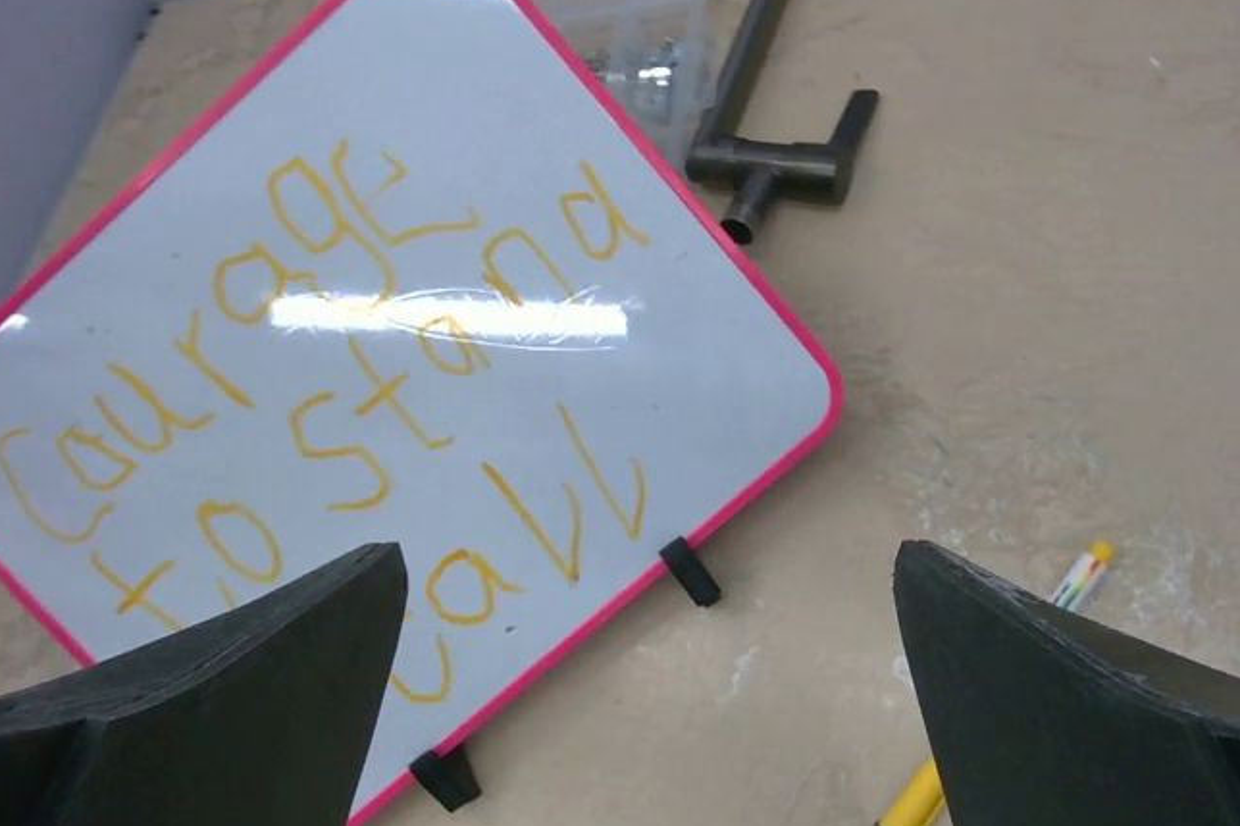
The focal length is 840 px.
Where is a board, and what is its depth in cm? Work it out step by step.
Location: (405, 328)
Edges: (68, 646), (653, 152)
Apparent size = √((653 − 68)² + (646 − 152)²) = 766 px
True size ≈ 34.6 cm
Distance from the camera = focal length × true size / apparent size = 840 × 34.6 / 766 = 37.9 cm
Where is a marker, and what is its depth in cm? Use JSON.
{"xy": [904, 819], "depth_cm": 32.5}
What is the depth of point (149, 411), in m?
0.367
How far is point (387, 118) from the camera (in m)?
0.353
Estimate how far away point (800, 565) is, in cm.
38.3
